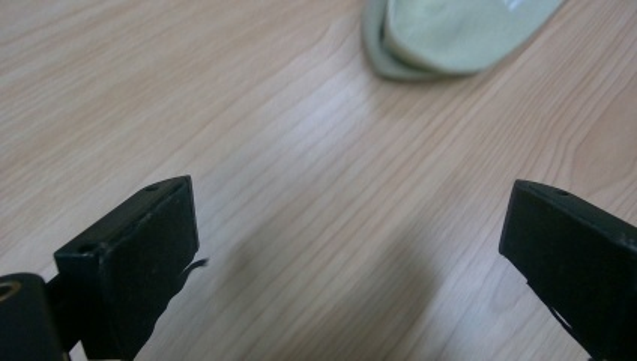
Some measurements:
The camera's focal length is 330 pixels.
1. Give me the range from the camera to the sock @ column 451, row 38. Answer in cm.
It's about 15.7 cm away.
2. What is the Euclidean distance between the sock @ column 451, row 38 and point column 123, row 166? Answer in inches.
It comes to 6.2 in.
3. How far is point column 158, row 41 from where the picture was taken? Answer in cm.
Around 14.9 cm.
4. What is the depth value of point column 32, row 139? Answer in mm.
About 129 mm from the camera.
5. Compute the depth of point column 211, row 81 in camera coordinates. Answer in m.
I'd say 0.143 m.
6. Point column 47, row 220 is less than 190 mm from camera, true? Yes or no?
Yes
